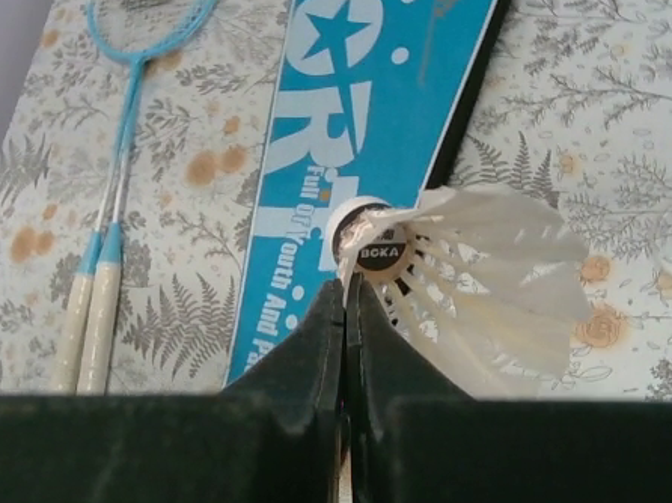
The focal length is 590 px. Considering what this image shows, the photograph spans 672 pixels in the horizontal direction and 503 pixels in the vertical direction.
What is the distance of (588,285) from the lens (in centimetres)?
40.3

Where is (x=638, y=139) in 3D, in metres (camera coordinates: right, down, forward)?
(0.214, -0.080, 0.408)

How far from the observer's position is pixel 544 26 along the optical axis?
1.515ft

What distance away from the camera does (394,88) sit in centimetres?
49.8

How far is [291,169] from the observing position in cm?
53.5

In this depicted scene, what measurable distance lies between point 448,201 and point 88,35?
75.7 cm

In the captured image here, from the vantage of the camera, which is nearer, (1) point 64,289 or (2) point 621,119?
(2) point 621,119

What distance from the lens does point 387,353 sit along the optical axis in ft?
0.315

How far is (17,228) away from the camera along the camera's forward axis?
2.433 feet

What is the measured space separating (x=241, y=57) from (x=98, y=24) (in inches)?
10.40

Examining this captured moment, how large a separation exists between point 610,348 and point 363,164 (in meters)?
0.235

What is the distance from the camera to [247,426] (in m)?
0.037

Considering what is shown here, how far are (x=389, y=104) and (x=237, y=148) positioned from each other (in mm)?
174

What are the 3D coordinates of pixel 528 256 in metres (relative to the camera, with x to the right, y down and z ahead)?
(0.055, 0.001, 0.168)

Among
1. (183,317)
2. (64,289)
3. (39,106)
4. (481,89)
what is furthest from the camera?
(39,106)

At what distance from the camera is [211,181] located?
59.9cm

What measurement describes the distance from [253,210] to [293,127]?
0.085 m

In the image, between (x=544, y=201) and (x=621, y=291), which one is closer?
(x=621, y=291)

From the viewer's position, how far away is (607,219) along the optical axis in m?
0.407

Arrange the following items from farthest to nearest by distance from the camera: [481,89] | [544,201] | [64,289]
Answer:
[64,289]
[481,89]
[544,201]

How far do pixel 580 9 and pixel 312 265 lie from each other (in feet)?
0.976

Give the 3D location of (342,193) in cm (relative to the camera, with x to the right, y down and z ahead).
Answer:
(0.6, -4.9, 50.0)
